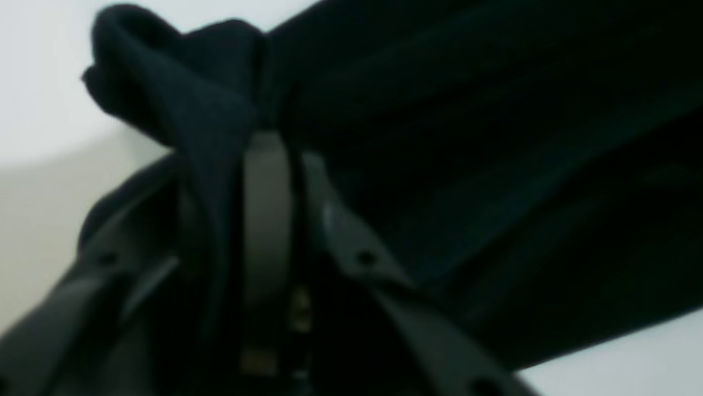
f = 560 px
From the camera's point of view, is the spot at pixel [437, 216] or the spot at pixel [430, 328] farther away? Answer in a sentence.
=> Looking at the spot at pixel [430, 328] and the spot at pixel [437, 216], the one further back is the spot at pixel [437, 216].
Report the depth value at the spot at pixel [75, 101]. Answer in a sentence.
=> The range from the camera to the spot at pixel [75, 101] is 18.1 cm.
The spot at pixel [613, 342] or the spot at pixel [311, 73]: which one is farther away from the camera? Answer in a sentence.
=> Depth comparison of the spot at pixel [613, 342] and the spot at pixel [311, 73]: the farther is the spot at pixel [613, 342].
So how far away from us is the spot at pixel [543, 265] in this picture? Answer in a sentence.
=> By my estimate, the spot at pixel [543, 265] is 17.0 cm from the camera.
